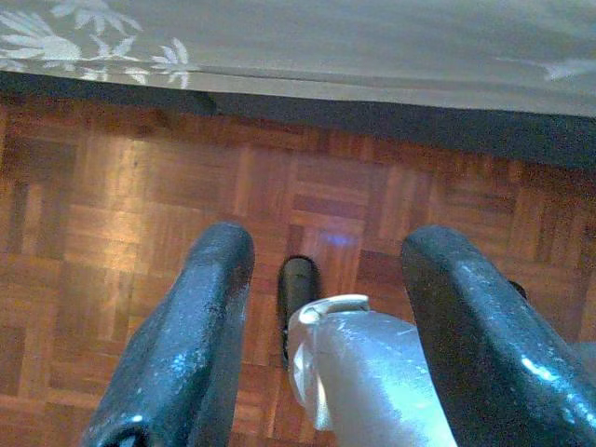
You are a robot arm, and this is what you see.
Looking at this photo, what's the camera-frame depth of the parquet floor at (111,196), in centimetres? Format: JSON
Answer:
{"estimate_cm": 65.5}
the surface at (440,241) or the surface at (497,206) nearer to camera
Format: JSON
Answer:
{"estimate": "surface at (440,241)"}
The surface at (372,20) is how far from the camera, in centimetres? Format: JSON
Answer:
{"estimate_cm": 26.5}
